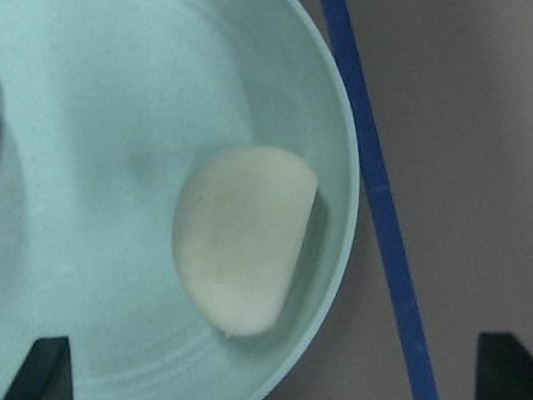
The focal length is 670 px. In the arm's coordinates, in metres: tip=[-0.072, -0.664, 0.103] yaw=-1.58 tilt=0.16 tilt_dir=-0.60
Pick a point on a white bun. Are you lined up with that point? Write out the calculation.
White bun: at (246, 236)
Going straight down, the gripper lands at: (240, 294)
Offset right in the picture ≈ 0.003 m
Offset up in the picture ≈ 0.019 m
Picture right, in the arm's axes = (cos(yaw), sin(yaw)) = (cos(-1.58), sin(-1.58)) = (-0.009, -1.000)
Picture up, in the arm's axes = (-sin(yaw), cos(yaw)) = (1.000, -0.009)
Move = offset right · picture right + offset up · picture up = 0.003 · (-0.009, -1.000) + 0.019 · (1.000, -0.009) = (0.019, -0.003) m
Target = tip + move = (-0.072, -0.664) + (0.019, -0.003) = (-0.053, -0.667) m
Length of the move = √(0.019² + (-0.003)²) = 0.019 m
Lined up (within 0.02 m)? 0.019 < 0.02, so yes
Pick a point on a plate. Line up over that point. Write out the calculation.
Plate: at (112, 35)
Going straight down, the gripper lands at: (240, 294)
Offset right in the picture ≈ -0.043 m
Offset up in the picture ≈ 0.089 m
Picture right, in the arm's axes = (cos(yaw), sin(yaw)) = (cos(-1.58), sin(-1.58)) = (-0.009, -1.000)
Picture up, in the arm's axes = (-sin(yaw), cos(yaw)) = (1.000, -0.009)
Move = offset right · picture right + offset up · picture up = -0.043 · (-0.009, -1.000) + 0.089 · (1.000, -0.009) = (0.089, 0.042) m
Target = tip + move = (-0.072, -0.664) + (0.089, 0.042) = (0.017, -0.622) m
Length of the move = √(0.089² + 0.042²) = 0.098 m
Lined up already (within 0.02 m)? 0.098 ≥ 0.02, so no
